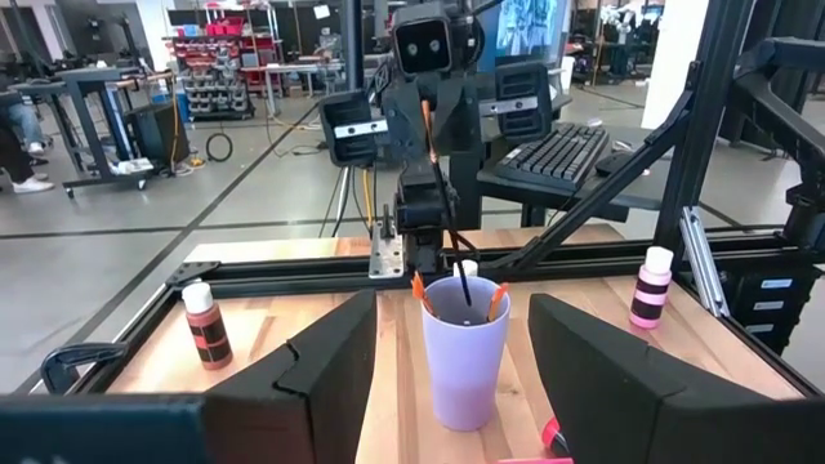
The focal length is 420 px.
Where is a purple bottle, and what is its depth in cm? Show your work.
Pixel: (654, 271)
Edges: (643, 328), (661, 247)
Size in the image = sqrt((661 - 643)^2 + (328 - 247)^2) = 83 px
Actual size ≈ 10.2 cm
Depth = focal length * actual size / size in the image = 420 * 10.2 / 83 = 51.6 cm
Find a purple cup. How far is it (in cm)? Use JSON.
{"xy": [465, 339], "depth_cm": 34.1}
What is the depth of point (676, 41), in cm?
344.8
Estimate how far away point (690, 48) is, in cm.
337.4
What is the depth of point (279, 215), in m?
2.970
